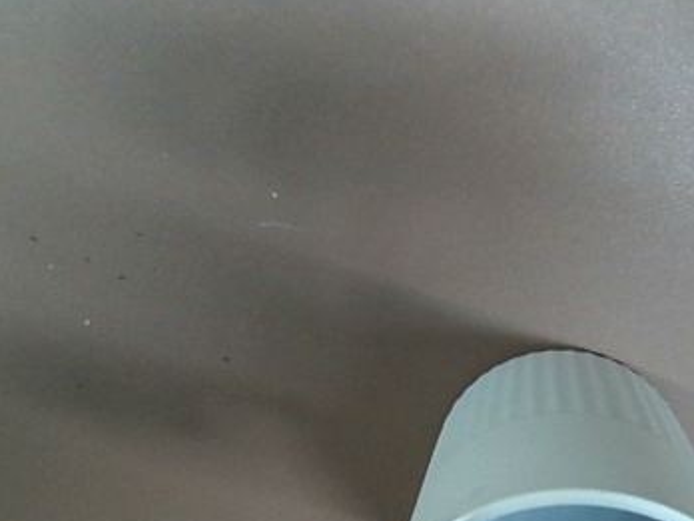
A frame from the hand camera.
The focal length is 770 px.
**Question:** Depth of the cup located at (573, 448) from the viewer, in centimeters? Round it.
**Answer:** 15 centimeters.

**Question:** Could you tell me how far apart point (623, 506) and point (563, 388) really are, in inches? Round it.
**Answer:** 2 inches.

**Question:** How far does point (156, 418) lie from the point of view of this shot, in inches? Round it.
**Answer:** 10 inches.

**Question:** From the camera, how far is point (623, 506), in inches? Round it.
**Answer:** 5 inches.

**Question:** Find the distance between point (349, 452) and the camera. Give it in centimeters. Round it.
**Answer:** 24 centimeters.

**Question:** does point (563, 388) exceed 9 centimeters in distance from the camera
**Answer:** Yes.

